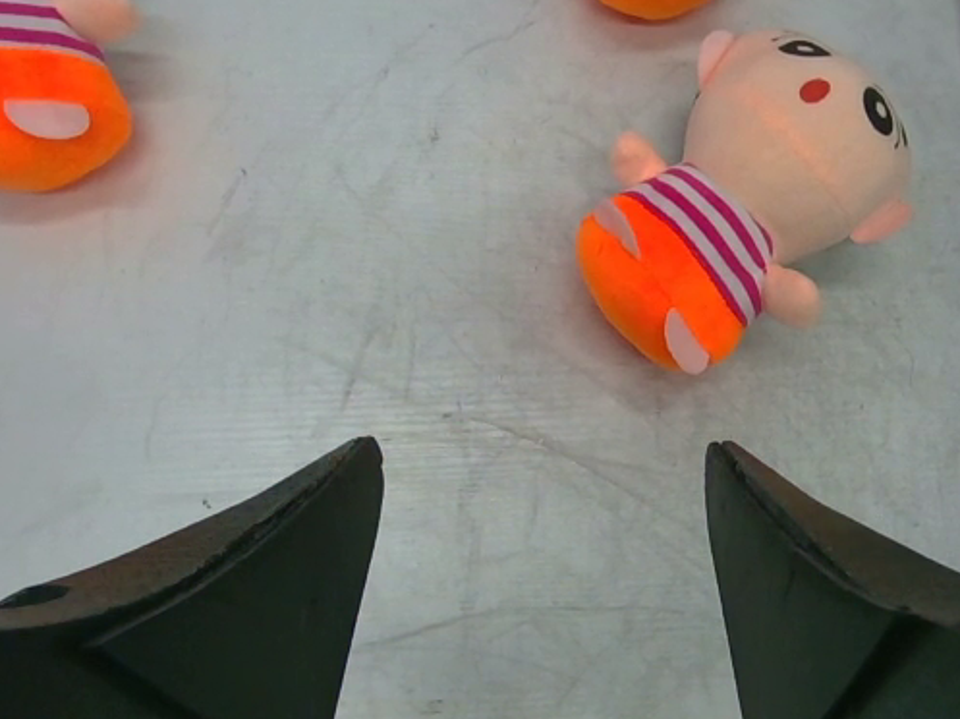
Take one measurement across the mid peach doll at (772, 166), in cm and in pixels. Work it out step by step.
True size ≈ 15.4 cm
Edges: (621, 332), (862, 70)
Apparent size = √((862 - 621)² + (332 - 70)²) = 356 px
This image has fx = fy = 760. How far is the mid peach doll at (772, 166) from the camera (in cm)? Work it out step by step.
Distance from the camera = focal length × true size / apparent size = 760 × 15.4 / 356 = 32.9 cm
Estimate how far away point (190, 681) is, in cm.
7.5
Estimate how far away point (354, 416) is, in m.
0.357
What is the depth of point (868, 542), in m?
0.093
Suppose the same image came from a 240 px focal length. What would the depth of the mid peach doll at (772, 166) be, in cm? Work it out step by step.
Distance from the camera = focal length × true size / apparent size = 240 × 15.4 / 356 = 10.4 cm
